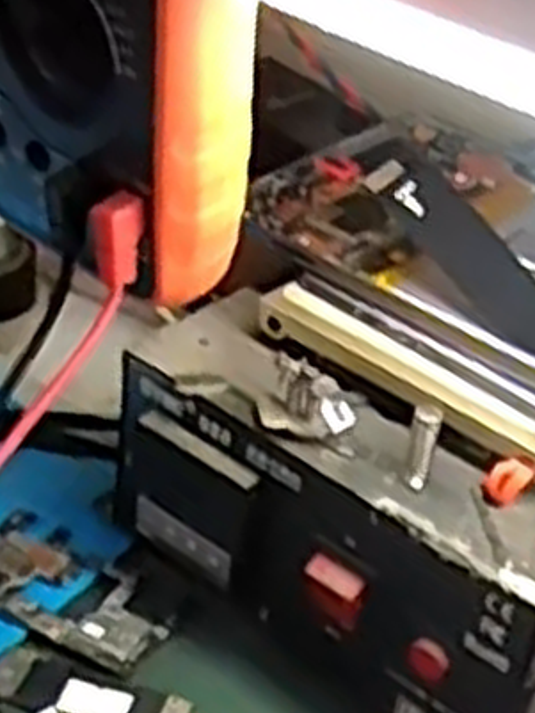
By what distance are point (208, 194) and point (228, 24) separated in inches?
1.85

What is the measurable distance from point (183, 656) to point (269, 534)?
0.07m

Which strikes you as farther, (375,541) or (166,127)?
(375,541)

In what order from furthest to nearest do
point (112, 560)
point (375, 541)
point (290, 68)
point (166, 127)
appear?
point (290, 68) → point (112, 560) → point (375, 541) → point (166, 127)

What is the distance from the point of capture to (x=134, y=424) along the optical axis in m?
0.47

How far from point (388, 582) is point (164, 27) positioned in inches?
6.98

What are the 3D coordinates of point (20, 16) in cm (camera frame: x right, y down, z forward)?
(-6.4, -8.9, 36.7)

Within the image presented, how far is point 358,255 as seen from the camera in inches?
18.63

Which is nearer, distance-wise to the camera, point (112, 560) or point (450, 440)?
point (450, 440)

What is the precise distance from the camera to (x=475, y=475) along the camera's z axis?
0.42 metres

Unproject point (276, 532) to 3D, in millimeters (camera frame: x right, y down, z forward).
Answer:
(3, 55, 439)

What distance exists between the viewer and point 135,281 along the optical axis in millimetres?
387

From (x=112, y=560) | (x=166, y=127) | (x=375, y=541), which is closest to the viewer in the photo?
(x=166, y=127)

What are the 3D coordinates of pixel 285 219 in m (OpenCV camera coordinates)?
(0.006, -0.048, 0.486)

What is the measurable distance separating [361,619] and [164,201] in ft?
0.49

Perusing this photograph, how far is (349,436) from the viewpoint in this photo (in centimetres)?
43.4

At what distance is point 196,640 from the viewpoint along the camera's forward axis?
48.4cm

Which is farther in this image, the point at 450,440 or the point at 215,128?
the point at 450,440

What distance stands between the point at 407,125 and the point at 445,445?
0.553 ft

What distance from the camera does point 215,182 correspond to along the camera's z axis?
376 millimetres

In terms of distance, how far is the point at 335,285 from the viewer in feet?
1.52

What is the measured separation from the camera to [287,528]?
0.44 m

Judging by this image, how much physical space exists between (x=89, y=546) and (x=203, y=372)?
0.09 meters
